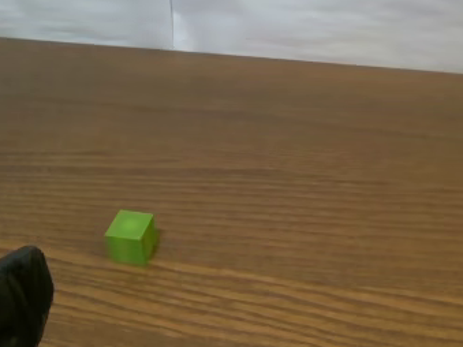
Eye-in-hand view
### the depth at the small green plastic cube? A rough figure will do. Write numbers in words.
thirty centimetres

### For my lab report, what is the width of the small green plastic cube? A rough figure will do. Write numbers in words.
three centimetres

